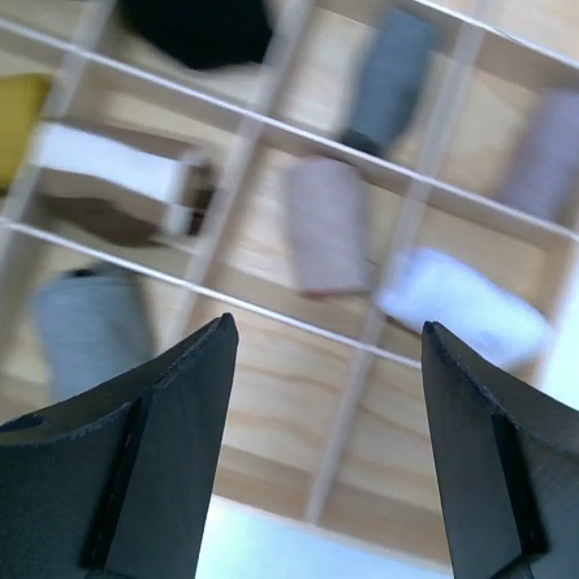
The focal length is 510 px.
Determine whether the tightly grey sock at 392,77 is within 30 centimeters of the end-effector fingertips. Answer: Yes
whats the distance to the white sock at 435,286 from the gripper fingers
In centimeters, please. No need to be exact. Answer: 16 centimeters
Along the gripper's forward direction, how far do the fingertips have left to the grey roll at 87,311 in centimeters? No need to be exact. Answer: 8 centimeters
Is the grey roll at 87,311 right of the gripper or left of it? Answer: Left
